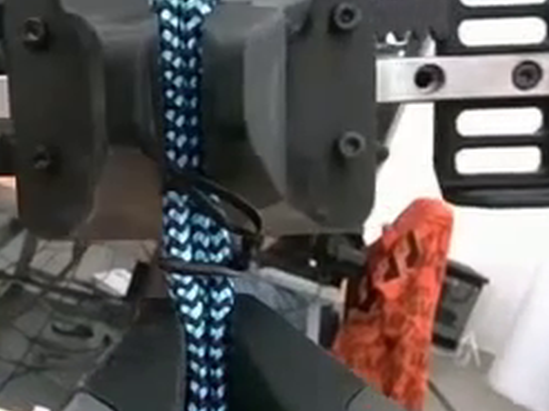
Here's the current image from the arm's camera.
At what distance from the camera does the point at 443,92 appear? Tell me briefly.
Relative to the camera, the point at 443,92 sits at a depth of 17.2cm.
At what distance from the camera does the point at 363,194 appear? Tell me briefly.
Relative to the camera, the point at 363,194 sits at a depth of 14.7cm.
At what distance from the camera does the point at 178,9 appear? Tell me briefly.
Relative to the camera, the point at 178,9 sits at a depth of 10.3cm.
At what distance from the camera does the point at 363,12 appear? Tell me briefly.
Relative to the camera, the point at 363,12 sits at a depth of 14.5cm.
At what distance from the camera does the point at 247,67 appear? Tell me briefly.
Relative to the camera, the point at 247,67 sits at a depth of 10.0cm.
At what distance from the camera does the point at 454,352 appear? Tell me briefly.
Relative to the camera, the point at 454,352 sits at a depth of 487.0cm.
